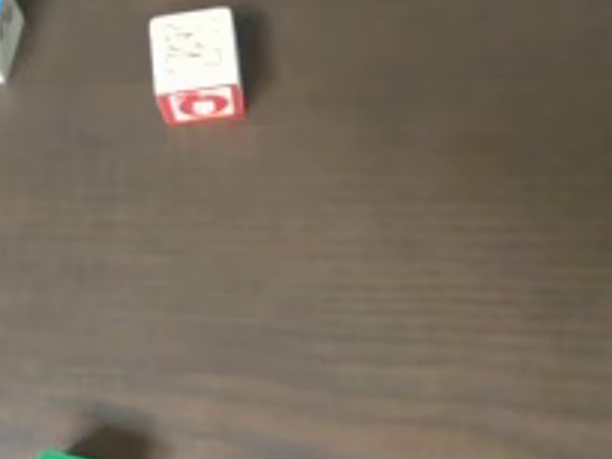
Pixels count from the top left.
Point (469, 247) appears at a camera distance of 14.0 in.
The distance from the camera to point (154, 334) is 13.7 in.
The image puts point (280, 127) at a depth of 14.6 in.
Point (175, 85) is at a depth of 13.6 in.
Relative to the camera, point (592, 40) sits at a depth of 14.9 in.
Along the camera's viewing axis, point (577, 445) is 13.2 in out.
